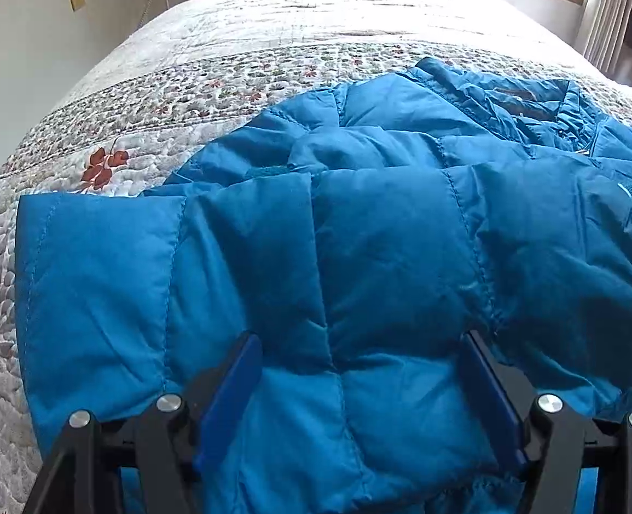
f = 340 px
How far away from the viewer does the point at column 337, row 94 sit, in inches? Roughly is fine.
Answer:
9 inches, roughly.
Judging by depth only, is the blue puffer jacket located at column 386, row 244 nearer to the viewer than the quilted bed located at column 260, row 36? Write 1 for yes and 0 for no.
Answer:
1
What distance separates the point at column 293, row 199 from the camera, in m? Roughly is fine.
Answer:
0.13 metres from the camera.
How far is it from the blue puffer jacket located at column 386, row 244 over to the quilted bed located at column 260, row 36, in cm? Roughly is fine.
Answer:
Straight line: 44 centimetres.
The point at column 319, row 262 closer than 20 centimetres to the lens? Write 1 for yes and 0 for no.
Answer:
1
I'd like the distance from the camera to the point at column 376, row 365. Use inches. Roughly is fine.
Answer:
Approximately 4 inches.
